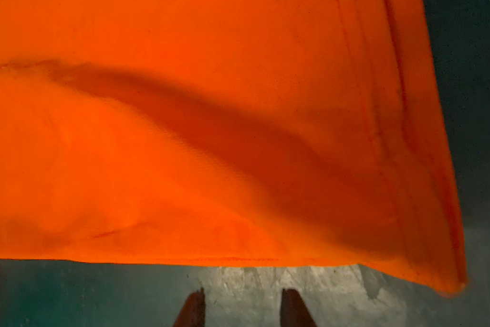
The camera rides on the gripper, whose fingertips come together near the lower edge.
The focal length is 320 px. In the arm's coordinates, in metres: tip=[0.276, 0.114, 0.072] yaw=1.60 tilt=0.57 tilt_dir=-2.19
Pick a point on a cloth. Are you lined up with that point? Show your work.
Cloth: pixel (136, 44)
Going straight down, the gripper lands at: (279, 249)
Offset right in the image ≈ -0.087 m
Offset up in the image ≈ 0.082 m
Image right, in the arm's axes = (cos(yaw), sin(yaw)) = (cos(1.60), sin(1.60)) = (-0.029, 1.000)
Image up, in the arm's axes = (-sin(yaw), cos(yaw)) = (-1.000, -0.029)
Move = offset right · image right + offset up · image up = -0.087 · (-0.029, 1.000) + 0.082 · (-1.000, -0.029) = (-0.079, -0.089) m
Target = tip + move = (0.276, 0.114) + (-0.079, -0.089) = (0.197, 0.025) m
Distance to move = √((-0.079)² + (-0.089)²) = 0.119 m
Lined up (within 0.02 m)? 0.119 ≥ 0.02, so no
